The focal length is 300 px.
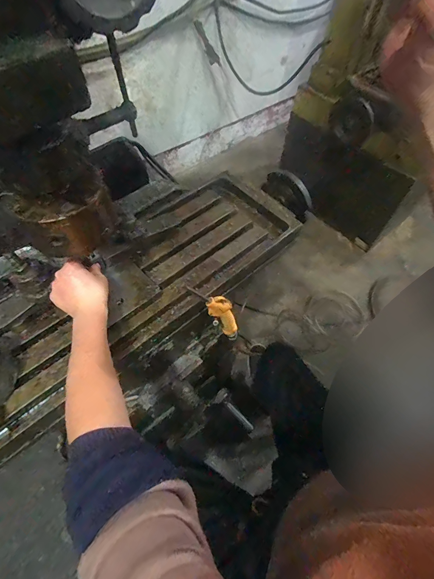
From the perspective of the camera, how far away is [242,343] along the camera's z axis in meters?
1.197

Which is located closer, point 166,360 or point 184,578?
point 184,578

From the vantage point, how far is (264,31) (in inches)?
73.58

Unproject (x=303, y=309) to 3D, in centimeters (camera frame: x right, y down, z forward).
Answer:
(43.7, 10.2, 153.2)

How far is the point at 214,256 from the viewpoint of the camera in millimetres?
611

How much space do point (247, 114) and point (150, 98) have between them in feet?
2.339

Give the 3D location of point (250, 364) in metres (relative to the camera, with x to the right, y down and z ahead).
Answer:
(0.124, 0.280, 1.132)

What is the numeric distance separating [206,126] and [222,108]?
6.56 inches

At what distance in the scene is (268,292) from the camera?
1536mm

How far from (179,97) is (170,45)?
0.278m

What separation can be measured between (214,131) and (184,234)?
192.9 centimetres

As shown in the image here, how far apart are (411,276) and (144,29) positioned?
6.342ft

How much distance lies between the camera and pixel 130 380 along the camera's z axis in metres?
0.616

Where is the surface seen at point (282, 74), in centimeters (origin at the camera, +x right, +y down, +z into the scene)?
(47.0, -153.8, 217.1)

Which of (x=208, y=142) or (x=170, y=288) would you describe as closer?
(x=170, y=288)

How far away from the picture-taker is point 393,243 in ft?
6.207

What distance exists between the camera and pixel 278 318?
148.2cm

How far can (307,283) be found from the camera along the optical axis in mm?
1607

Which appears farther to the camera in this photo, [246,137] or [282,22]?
[246,137]

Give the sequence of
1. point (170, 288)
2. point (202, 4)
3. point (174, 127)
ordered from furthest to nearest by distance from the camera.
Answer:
point (174, 127)
point (202, 4)
point (170, 288)

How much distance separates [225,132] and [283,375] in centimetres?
189.0

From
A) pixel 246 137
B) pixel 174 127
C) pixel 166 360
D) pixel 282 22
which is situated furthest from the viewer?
pixel 246 137

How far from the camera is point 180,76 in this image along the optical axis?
1.848m
